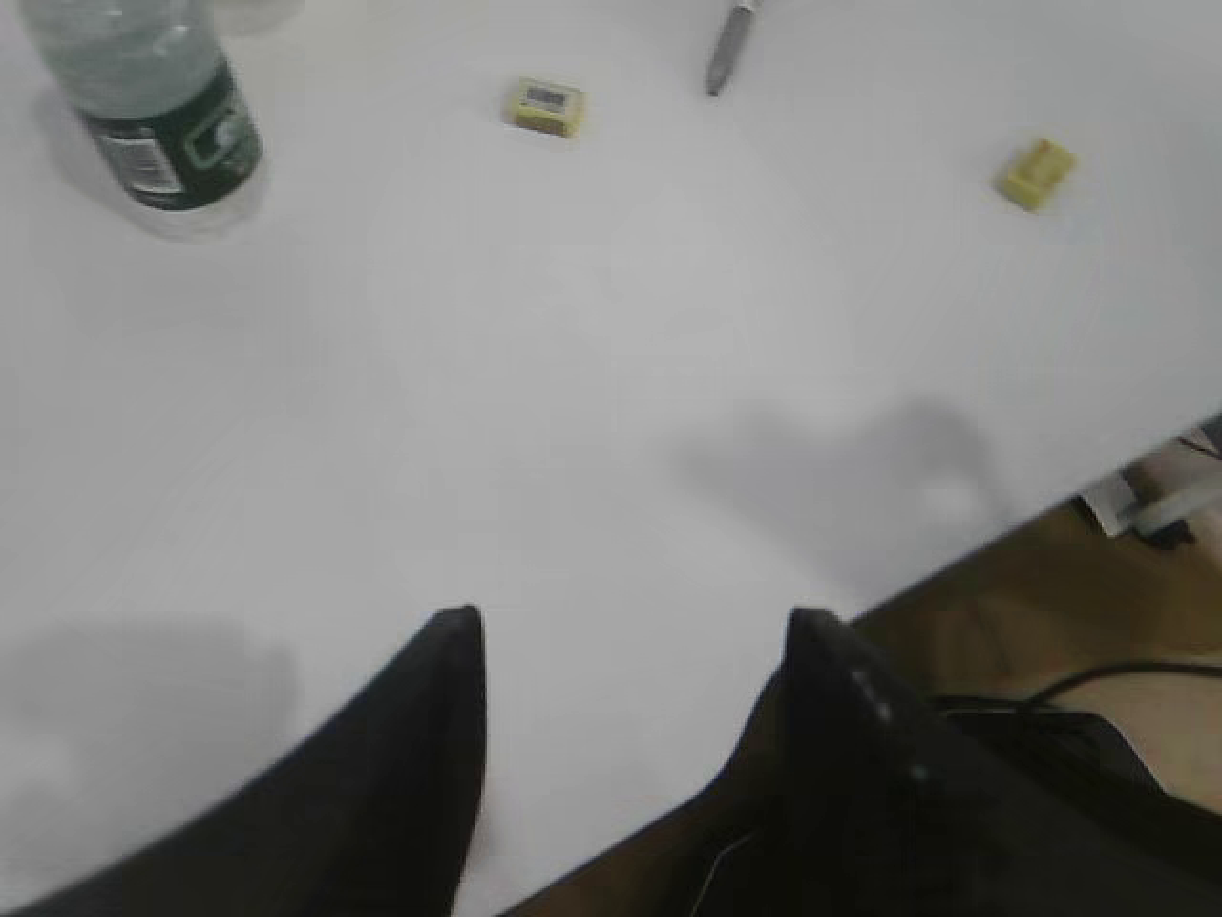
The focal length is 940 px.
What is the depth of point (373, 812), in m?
0.074
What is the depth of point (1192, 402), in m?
0.397
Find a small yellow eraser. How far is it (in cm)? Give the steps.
Location: (1037, 172)
Edges: (1014, 200), (1058, 148)
Size in the image = √((1058 - 1014)² + (200 - 148)²) = 68 px
Real size ≈ 3.2 cm
Depth = focal length × real size / size in the image = 940 × 3.2 / 68 = 44.2 cm
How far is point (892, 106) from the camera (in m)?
0.458
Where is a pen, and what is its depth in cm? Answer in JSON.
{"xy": [732, 46], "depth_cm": 46.5}
